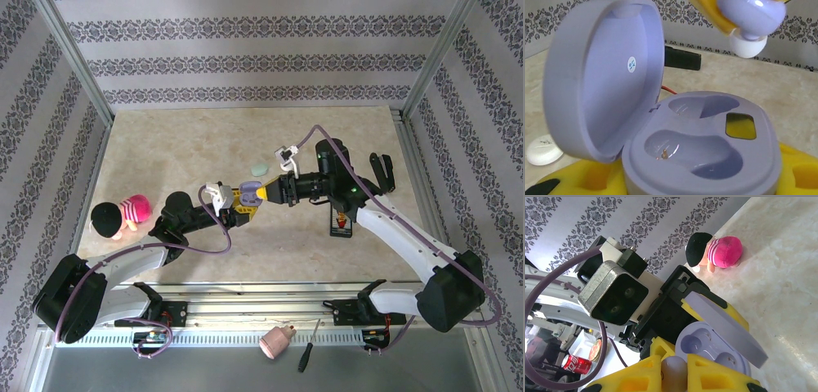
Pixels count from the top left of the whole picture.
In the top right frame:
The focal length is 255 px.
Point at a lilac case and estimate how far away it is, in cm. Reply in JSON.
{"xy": [673, 130], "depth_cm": 7.1}
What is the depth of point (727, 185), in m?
0.05
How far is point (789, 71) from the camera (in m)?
0.61
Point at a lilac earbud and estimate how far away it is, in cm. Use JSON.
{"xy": [750, 14], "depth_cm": 6.9}
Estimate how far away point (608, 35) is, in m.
0.07
